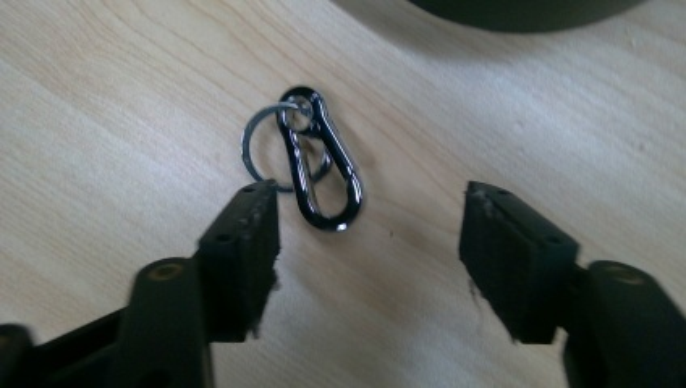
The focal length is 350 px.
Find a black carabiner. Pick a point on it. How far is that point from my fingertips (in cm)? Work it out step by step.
Where the fingertips would meet: pixel (369, 220), depth ≈ 11.2 cm
Black carabiner: pixel (321, 130), depth ≈ 11.8 cm
Ahead = object depth - fingertip depth = 11.8 - 11.2 = 0.6 cm
Right of the fingertips ≈ -1.6 cm
Down from the fingertips ≈ -3.0 cm
Distance = √(ahead² + right² + down²) = √(0.6² + (-1.6)² + (-3.0)²) = 3.5 cm
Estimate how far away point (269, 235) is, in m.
0.09
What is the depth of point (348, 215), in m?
0.12
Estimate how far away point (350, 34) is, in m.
0.12
